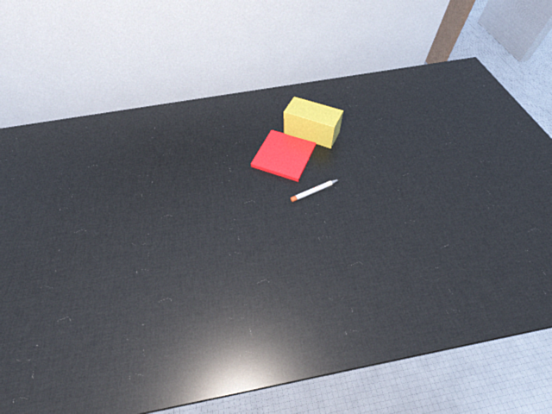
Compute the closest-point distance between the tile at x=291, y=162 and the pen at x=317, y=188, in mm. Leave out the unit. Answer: 29
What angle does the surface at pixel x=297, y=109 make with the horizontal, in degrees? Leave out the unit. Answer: 0
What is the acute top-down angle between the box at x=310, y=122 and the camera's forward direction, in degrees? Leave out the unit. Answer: 60
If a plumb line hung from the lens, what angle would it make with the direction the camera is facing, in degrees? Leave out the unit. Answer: 32
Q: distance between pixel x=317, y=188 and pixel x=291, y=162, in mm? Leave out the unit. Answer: 78
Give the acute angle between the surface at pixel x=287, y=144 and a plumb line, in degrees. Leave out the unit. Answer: 90
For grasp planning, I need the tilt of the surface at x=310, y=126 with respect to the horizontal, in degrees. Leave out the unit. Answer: 90
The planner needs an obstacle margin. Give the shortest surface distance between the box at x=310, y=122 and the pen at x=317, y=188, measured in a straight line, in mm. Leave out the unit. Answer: 81
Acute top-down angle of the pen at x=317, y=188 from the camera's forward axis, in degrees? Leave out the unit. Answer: 68
